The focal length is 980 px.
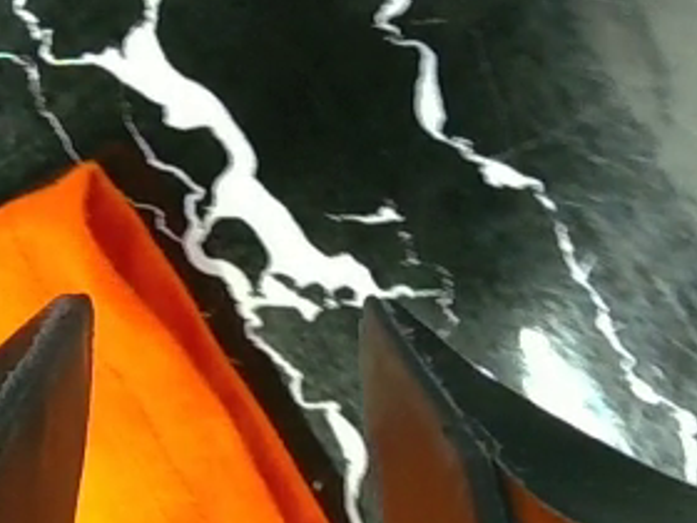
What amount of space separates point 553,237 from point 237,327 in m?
0.057

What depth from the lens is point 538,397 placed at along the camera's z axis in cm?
17.6

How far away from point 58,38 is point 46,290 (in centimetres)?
4.3

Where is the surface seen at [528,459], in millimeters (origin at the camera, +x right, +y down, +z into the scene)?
(15, 17, 88)

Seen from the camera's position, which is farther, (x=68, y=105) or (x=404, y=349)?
(x=68, y=105)

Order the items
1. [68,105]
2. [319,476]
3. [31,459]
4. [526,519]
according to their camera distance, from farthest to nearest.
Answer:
[319,476] > [68,105] > [31,459] > [526,519]

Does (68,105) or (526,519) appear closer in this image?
(526,519)

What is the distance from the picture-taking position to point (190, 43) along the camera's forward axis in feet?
0.523

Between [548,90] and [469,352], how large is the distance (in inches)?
1.85

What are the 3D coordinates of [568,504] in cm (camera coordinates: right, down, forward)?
(1.6, 1.8, 7.5)

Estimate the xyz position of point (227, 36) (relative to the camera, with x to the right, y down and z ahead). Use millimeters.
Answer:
(-20, -37, 159)

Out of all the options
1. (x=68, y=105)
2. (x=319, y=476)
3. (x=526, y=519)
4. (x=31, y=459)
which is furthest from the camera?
(x=319, y=476)

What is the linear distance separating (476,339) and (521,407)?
0.072 metres

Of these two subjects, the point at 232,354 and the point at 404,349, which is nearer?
the point at 404,349

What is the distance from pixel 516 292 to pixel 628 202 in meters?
0.023

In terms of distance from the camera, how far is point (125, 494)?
0.172 metres

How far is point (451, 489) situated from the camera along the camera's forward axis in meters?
0.092

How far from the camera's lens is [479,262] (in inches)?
6.65

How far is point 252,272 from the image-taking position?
17.2 centimetres

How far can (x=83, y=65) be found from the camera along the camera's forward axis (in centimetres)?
16.2

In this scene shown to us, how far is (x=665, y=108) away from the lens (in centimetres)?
15.9

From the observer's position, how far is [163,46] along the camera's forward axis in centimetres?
16.0

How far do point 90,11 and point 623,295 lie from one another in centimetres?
10.1
